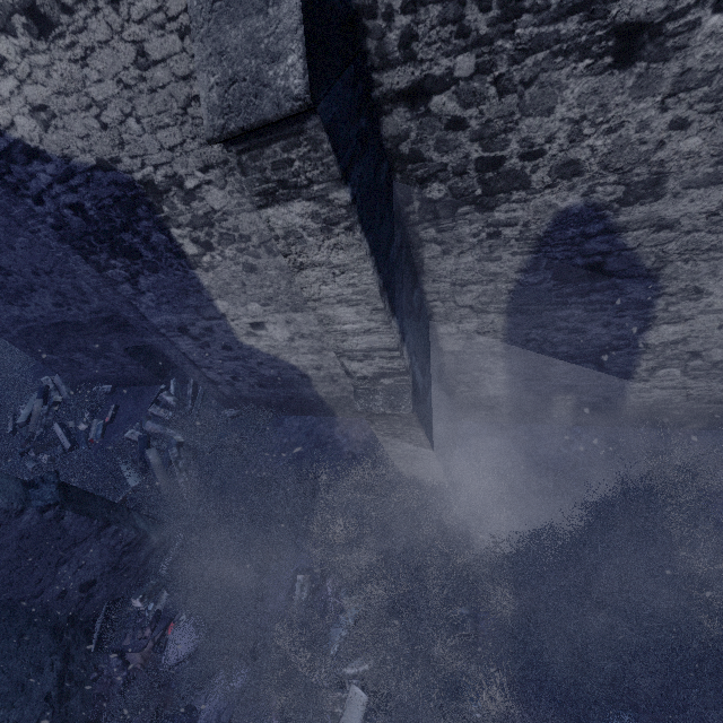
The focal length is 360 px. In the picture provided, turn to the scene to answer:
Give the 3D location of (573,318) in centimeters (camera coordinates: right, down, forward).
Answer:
(213, -44, 364)

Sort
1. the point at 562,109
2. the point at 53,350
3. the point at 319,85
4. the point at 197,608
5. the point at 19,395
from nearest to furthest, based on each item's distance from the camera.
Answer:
1. the point at 319,85
2. the point at 562,109
3. the point at 197,608
4. the point at 53,350
5. the point at 19,395

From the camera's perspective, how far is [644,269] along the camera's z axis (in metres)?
3.07

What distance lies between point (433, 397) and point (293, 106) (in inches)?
125

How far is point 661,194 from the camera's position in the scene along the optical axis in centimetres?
261

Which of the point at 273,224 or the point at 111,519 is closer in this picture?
the point at 273,224

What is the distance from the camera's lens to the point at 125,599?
213 inches

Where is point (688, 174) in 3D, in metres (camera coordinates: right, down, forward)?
(2.24, -1.28, 2.48)

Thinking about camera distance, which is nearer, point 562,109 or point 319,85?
point 319,85

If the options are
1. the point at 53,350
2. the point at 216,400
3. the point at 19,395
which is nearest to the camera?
the point at 216,400

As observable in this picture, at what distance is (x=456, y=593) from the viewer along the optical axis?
4.02m

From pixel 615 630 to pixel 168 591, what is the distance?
553 centimetres

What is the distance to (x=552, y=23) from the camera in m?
2.07

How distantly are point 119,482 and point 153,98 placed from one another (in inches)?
270

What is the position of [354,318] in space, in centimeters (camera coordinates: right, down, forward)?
(-6, -35, 289)

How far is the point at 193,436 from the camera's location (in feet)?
23.1

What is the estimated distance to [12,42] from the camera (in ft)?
9.33

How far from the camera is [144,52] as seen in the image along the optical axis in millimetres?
2682

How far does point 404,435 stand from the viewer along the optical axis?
397cm

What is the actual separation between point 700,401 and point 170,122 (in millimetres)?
6115

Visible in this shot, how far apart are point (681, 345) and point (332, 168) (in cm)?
379

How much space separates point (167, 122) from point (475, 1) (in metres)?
2.49

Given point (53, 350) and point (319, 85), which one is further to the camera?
point (53, 350)
